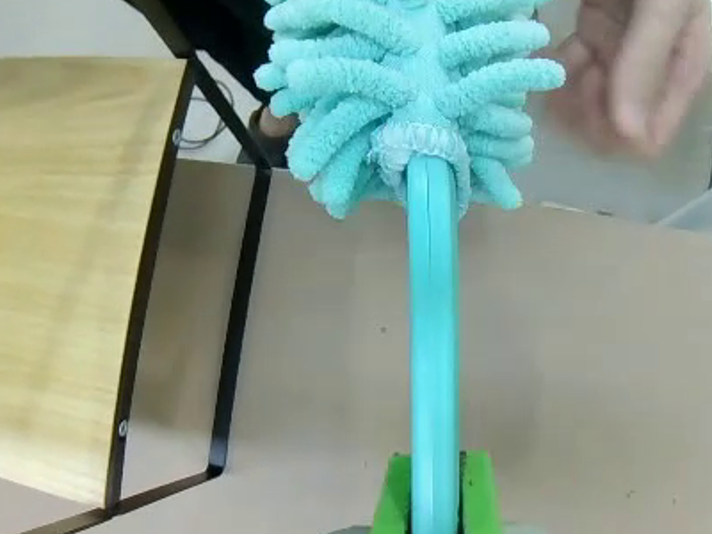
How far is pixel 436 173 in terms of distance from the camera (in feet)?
0.41

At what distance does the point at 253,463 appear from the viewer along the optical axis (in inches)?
15.81

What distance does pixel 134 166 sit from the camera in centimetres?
27.1

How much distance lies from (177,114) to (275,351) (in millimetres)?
185

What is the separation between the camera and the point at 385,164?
0.13 metres

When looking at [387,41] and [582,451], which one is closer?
[387,41]

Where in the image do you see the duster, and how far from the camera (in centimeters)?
(412, 38), 12.8 centimeters

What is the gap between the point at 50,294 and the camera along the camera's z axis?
264 mm

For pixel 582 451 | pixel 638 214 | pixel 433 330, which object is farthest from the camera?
pixel 638 214

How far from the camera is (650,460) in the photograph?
38.1 centimetres

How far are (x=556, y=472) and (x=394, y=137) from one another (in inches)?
12.83

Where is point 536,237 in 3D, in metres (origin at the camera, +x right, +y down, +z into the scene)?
(0.118, -0.020, 0.410)

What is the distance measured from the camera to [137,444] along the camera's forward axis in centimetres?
41.1

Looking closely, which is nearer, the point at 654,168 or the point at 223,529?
the point at 223,529

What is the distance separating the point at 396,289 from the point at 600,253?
13.8cm

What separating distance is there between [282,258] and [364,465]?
0.472 ft

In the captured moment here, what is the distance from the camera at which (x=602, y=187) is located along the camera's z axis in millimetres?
1314

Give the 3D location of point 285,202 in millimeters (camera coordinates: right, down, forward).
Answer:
(-47, -43, 428)
